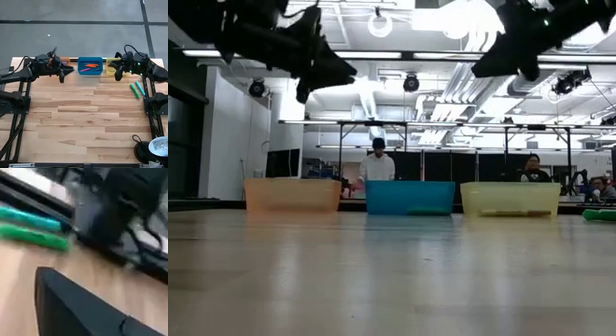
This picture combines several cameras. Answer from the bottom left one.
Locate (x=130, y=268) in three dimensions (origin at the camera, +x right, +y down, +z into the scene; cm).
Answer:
(7.3, 2.7, 69.4)

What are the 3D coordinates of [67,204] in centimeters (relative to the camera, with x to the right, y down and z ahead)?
(-3.3, -9.0, 73.9)

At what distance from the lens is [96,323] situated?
0.251 feet

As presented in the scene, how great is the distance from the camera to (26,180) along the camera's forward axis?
0.766 metres

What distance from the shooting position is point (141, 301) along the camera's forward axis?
0.638m

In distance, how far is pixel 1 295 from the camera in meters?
0.473

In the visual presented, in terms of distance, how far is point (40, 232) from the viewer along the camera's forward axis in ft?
2.104

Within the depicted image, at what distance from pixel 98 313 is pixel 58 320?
1.2 cm

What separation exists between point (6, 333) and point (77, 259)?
0.232 metres

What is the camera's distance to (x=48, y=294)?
9.4 centimetres

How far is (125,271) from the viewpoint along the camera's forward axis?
686mm

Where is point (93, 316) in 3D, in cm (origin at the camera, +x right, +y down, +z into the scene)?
(0.1, 1.3, 7.9)

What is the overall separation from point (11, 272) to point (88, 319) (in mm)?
450

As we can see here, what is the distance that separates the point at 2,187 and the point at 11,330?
12.33 inches

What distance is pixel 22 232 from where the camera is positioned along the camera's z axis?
58.5cm

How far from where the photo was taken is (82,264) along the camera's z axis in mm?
631

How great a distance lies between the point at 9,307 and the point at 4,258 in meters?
0.093
